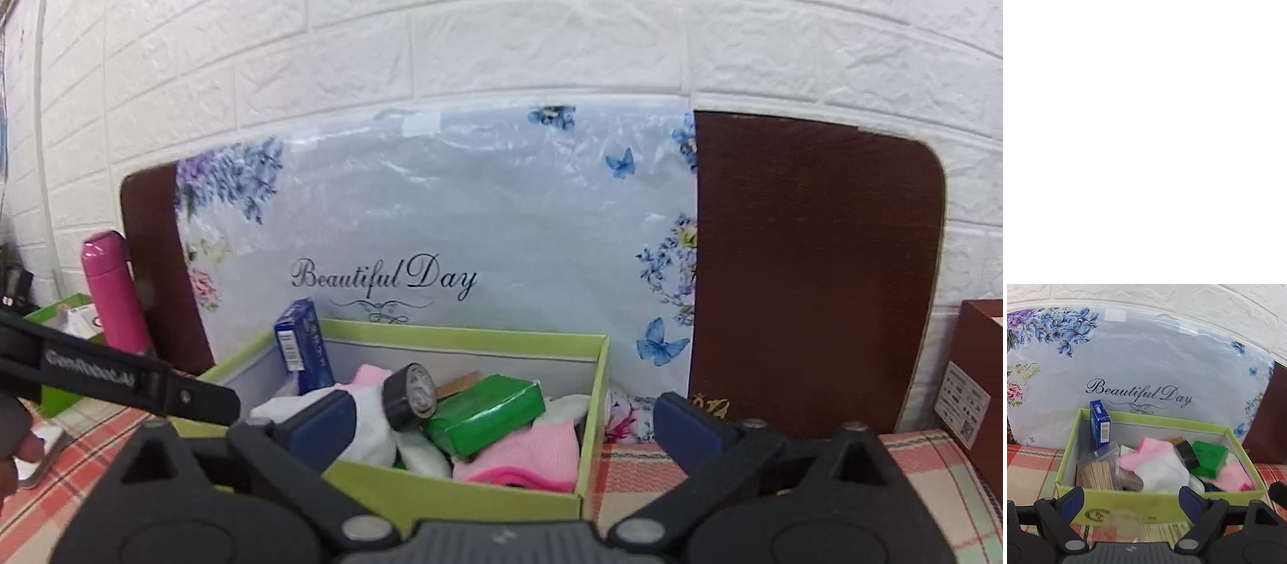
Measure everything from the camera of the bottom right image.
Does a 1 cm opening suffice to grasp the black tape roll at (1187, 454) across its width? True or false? False
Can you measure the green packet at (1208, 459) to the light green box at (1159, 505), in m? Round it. 0.11 m
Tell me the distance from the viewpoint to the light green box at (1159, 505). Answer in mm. 211 mm
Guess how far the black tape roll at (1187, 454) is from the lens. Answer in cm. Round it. 26 cm
